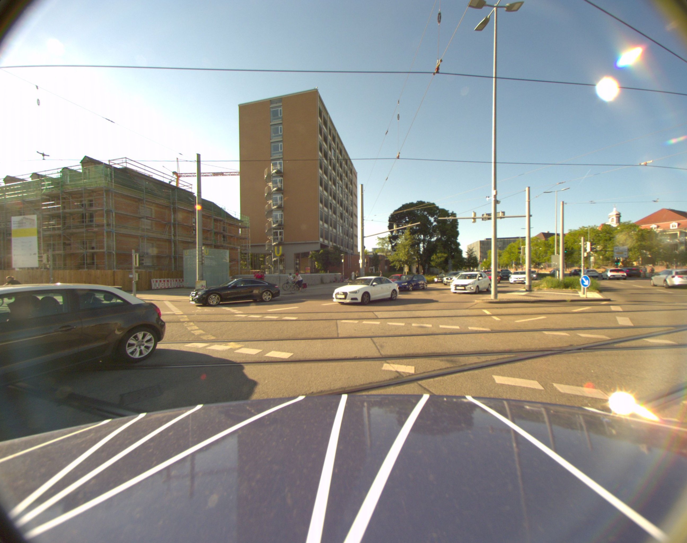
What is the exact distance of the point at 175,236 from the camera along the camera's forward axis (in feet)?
101

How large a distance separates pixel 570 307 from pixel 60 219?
45.2 meters

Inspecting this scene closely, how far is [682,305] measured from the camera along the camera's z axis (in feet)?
36.6

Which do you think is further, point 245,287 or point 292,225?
point 292,225

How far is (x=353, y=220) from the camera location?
72.0 meters

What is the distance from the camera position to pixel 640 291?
18440 mm

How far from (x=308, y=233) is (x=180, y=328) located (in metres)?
42.4

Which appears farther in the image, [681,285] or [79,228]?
[79,228]

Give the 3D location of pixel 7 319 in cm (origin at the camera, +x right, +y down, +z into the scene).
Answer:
(-442, 59, 316)

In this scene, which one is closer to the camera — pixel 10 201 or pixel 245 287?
pixel 245 287

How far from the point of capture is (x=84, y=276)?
2086 centimetres

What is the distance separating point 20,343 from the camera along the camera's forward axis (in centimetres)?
297

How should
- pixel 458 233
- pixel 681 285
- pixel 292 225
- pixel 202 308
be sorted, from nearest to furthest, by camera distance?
pixel 202 308 → pixel 681 285 → pixel 292 225 → pixel 458 233

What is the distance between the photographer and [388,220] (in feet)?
222

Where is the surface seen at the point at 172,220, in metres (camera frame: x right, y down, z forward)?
(-21.03, -6.57, 29.41)

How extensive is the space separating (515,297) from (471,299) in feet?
9.38

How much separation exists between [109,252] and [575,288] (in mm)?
40477

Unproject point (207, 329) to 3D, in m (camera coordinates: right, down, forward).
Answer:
(-4.12, 1.66, 7.23)

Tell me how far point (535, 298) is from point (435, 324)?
9534 millimetres

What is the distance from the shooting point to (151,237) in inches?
1088

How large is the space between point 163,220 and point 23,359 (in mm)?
31604

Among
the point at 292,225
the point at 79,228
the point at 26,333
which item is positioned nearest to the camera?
the point at 26,333

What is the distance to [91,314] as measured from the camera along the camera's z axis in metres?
4.04
